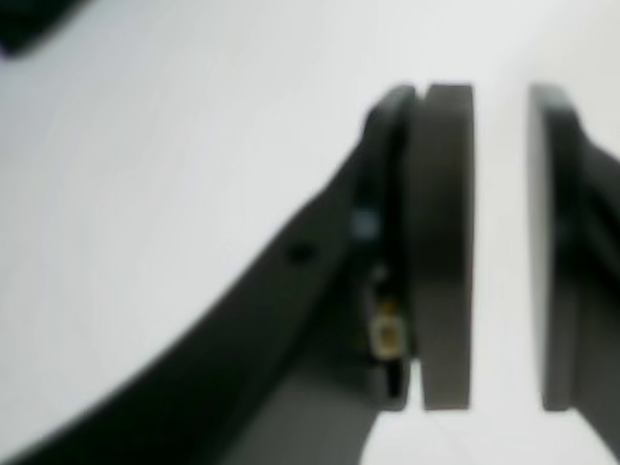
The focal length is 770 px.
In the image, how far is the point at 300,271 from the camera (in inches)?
3.31

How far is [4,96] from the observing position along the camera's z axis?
240mm

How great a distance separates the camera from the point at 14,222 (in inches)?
9.38

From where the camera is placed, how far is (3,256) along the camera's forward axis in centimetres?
23.9

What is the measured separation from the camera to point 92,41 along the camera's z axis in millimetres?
235
